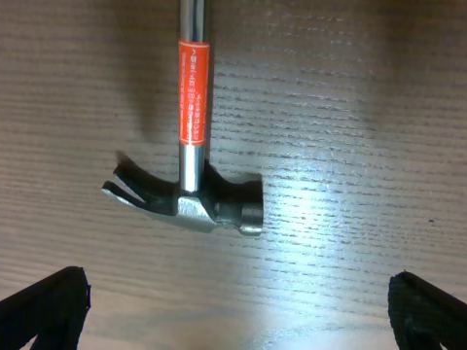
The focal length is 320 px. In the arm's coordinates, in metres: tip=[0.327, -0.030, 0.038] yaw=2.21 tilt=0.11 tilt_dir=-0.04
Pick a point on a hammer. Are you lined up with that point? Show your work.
Hammer: pixel (201, 203)
Where the gripper would land: (244, 210)
Gap right in the picture ≈ -0.018 m
Gap up in the picture ≈ 0.003 m
Picture right, in the arm's axes = (cos(yaw), sin(yaw)) = (cos(2.21), sin(2.21)) = (-0.597, 0.803)
Picture up, in the arm's axes = (-sin(yaw), cos(yaw)) = (-0.803, -0.597)
Move = gap right * picture right + gap up * picture up = -0.018 * (-0.597, 0.803) + 0.003 * (-0.803, -0.597) = (0.008, -0.016) m
Target = tip + move = (0.327, -0.030) + (0.008, -0.016) = (0.335, -0.046) m
Distance to move = sqrt(0.008^2 + (-0.016)^2) = 0.018 m
Lined up (within 0.02 m)? 0.018 < 0.02, so yes
